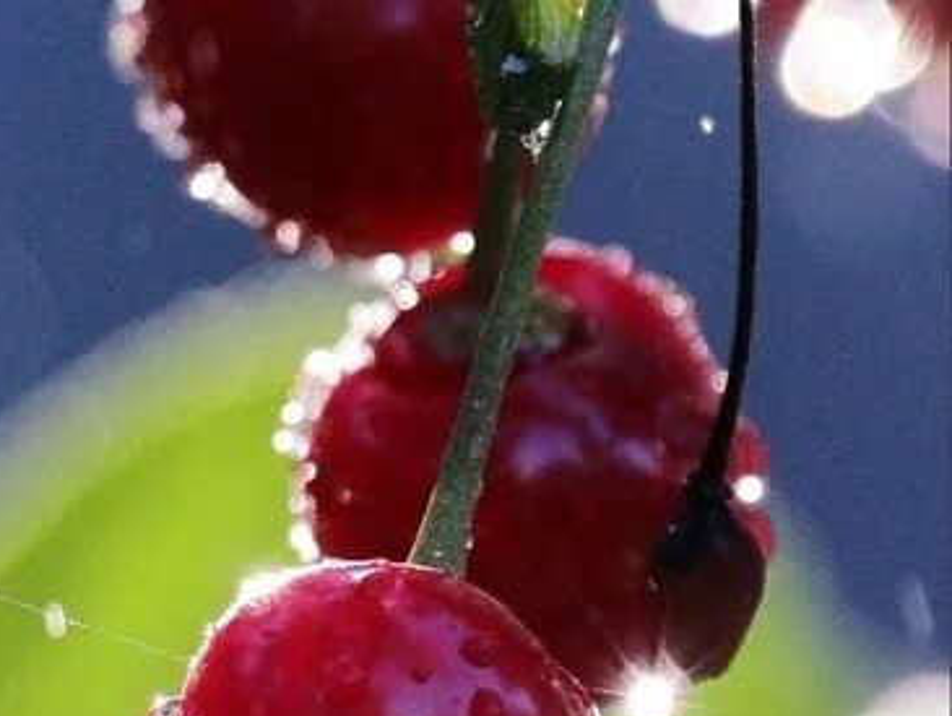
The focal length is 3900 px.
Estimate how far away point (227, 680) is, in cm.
13.8
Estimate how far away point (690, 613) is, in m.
0.15
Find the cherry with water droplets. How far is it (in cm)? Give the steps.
Location: (547, 462)
Endpoints: (349, 363), (760, 576)
Size in pixels = √((760 - 349)² + (576 - 363)²) = 463 px
True size ≈ 1.9 cm
Distance = focal length × true size / size in pixels = 3900 × 1.9 / 463 = 16.0 cm
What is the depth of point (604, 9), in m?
0.14
